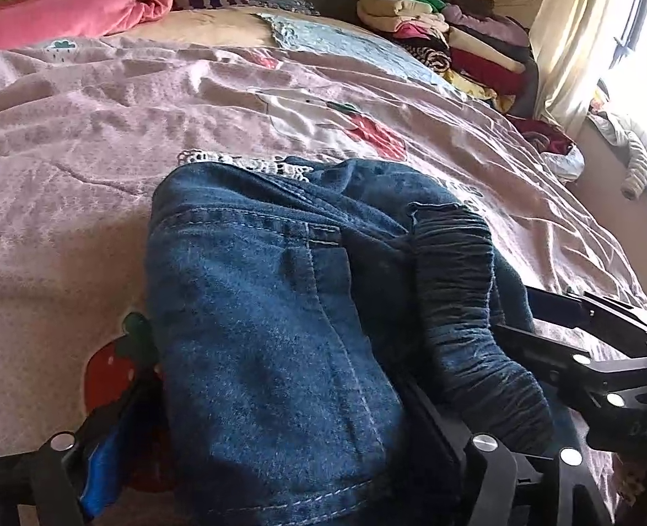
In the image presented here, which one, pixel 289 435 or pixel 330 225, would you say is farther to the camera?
pixel 330 225

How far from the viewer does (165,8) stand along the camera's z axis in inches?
25.67

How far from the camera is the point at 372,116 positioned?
35.6cm

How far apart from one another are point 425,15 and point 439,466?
1811 millimetres

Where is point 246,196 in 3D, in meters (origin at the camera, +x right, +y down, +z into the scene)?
(-0.030, -0.027, 0.131)

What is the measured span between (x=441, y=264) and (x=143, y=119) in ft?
0.76

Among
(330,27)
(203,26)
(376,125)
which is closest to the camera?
(376,125)

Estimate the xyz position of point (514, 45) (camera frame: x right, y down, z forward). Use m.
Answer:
(1.090, -1.181, 1.339)

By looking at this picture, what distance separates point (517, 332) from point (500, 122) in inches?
24.40

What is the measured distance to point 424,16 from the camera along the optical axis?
1274mm

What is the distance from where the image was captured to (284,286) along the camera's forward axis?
0.10 m

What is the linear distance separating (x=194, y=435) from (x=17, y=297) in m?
0.12

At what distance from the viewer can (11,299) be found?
4.11 inches

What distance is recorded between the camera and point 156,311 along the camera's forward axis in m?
0.09

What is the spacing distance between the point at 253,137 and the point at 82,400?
8.39 inches

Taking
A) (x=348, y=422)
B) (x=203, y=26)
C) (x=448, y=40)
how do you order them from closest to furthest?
(x=348, y=422)
(x=203, y=26)
(x=448, y=40)

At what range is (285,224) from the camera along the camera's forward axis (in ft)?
0.39

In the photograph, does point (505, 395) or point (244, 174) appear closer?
point (505, 395)

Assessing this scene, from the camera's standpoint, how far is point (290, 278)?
10.7 centimetres

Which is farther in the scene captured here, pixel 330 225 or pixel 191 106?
pixel 191 106

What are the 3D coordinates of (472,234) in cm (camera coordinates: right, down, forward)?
(5.7, -1.1, 12.0)

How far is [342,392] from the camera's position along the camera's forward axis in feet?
0.27

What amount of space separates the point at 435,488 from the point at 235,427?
54 millimetres
